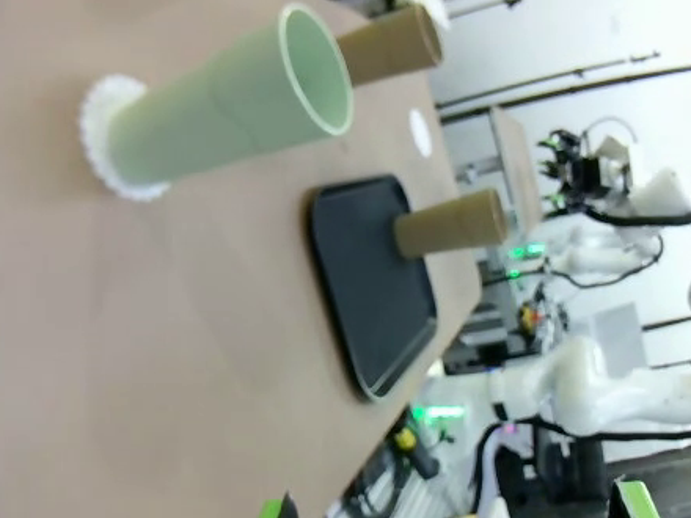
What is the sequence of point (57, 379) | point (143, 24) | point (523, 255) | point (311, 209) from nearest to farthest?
point (57, 379)
point (143, 24)
point (311, 209)
point (523, 255)

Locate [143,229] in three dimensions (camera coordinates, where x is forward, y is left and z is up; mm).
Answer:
(405, 149, 23)

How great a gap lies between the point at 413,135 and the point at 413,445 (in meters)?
0.581

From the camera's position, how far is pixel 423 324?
0.884 metres

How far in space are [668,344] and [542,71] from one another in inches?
84.55

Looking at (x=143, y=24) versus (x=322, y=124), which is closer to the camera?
(x=322, y=124)

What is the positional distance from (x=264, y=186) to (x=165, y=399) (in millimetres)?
255

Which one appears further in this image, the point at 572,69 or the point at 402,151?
the point at 572,69

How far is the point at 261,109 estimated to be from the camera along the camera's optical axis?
0.329m

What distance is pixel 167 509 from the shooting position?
35.6cm

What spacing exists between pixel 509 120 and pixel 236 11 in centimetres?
225.1

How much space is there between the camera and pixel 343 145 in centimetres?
76.1

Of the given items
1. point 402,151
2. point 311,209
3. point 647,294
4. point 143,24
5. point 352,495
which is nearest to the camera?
point 143,24

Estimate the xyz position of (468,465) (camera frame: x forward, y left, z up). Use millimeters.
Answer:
(1347, -304, -517)

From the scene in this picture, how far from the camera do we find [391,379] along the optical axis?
71.5 cm

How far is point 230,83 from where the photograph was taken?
12.90 inches

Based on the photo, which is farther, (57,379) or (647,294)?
(647,294)

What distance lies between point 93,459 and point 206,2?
0.440 m

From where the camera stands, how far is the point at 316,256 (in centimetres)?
63.2

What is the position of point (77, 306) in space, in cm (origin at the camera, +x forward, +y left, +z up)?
(33.6, 17.1, -2.7)

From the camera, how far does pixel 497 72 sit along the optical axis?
3804 millimetres

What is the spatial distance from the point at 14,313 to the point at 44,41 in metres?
0.189

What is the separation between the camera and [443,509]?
1.165m
